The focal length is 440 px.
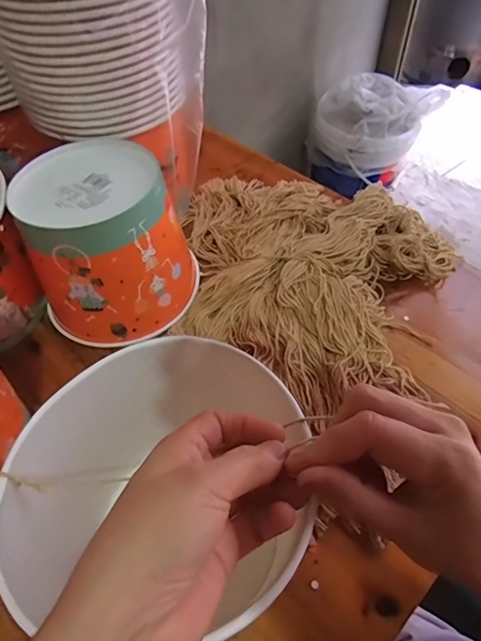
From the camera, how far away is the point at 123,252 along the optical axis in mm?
370

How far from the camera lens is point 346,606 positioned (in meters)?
0.304

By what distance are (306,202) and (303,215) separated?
1.09 inches

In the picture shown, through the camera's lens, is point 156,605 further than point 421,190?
No

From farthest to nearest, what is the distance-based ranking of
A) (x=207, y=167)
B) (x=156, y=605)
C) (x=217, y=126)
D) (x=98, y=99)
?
(x=217, y=126) → (x=207, y=167) → (x=98, y=99) → (x=156, y=605)

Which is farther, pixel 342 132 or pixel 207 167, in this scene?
pixel 342 132

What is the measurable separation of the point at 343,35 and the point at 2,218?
50.79 inches

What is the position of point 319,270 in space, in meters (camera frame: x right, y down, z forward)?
(0.076, -0.048, 0.425)

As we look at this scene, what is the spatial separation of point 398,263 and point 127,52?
32.3 centimetres

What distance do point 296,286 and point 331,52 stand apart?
118.1 cm

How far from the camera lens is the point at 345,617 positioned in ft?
0.988

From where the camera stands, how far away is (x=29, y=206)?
1.208 ft

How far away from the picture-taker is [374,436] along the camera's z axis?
0.202 meters

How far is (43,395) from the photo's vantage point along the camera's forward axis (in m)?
0.413

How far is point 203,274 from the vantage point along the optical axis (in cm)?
49.2

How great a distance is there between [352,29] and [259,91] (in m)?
0.353

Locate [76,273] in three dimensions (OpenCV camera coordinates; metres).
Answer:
(-0.138, -0.040, 0.373)

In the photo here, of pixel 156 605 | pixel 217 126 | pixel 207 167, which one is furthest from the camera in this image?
pixel 217 126

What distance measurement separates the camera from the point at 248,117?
125.2cm

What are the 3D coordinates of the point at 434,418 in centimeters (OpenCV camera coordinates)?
(9.5, 4.8, 21.6)

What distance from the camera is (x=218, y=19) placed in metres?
1.023

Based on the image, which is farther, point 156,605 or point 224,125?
point 224,125

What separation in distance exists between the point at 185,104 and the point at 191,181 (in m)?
0.094
